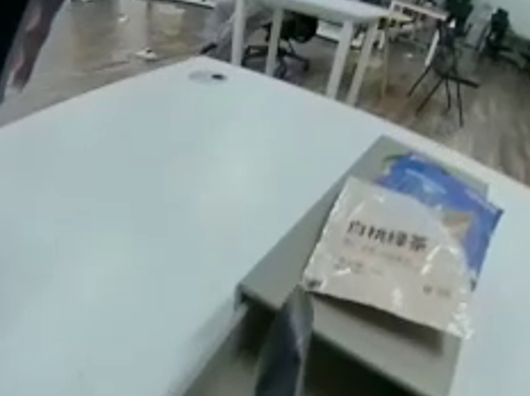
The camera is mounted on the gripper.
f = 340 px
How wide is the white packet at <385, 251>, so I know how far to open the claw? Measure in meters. 0.086 m.
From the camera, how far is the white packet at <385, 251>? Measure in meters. 0.182 m.
